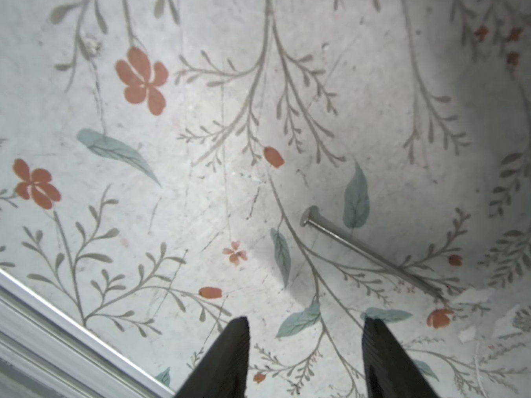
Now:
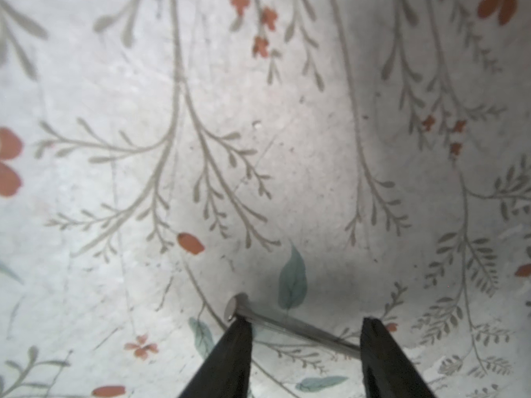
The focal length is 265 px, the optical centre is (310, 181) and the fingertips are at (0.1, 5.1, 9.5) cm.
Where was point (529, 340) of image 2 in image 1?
out of view
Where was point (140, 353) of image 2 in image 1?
[234, 259]
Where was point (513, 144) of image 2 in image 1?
out of view
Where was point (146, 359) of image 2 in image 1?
[238, 265]
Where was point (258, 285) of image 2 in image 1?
[326, 201]
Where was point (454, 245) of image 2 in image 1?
[520, 168]
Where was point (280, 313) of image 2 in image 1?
[345, 232]
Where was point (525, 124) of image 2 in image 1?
out of view
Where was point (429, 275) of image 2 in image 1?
[493, 202]
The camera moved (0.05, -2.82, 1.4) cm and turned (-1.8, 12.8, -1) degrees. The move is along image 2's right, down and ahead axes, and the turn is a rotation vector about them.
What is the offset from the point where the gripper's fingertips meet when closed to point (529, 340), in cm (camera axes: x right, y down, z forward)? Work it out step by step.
In image 1: out of view, so can't triangulate
Depth: about 13.7 cm
Right of the camera: about 11.4 cm
Down from the camera: about 7.7 cm
Offset = (right, down, depth) - fingertips = (11.4, 7.7, 13.7) - (0.1, 5.1, 9.5) = (11.3, 2.6, 4.2) cm
Between the fingers? no
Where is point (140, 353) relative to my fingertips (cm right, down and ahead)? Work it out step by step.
In image 1: (234, 259)
Lens distortion: small
With the camera's turn undone = (234, 259) rotated by (1.8, -12.8, 1) degrees = (164, 255)
Parallax in y = 255 - 353 = -98 px
Pixels from centre = 255 - 181 = 74 px
Depth = (focal length * move down - pixels from centre * move ahead) / parallax = (265 * (-2.82) - 74 * 1.4) / (-98) = (-747.3 - 103.6) / (-98) = -850.9 / (-98) = 8.7 cm
Right of the camera: about -5.6 cm
Down from the camera: about 5.3 cm
Offset = (right, down, depth) - fingertips = (-5.6, 5.3, 8.7) - (0.1, 5.1, 9.5) = (-5.7, 0.2, -0.8) cm
Between the fingers? no
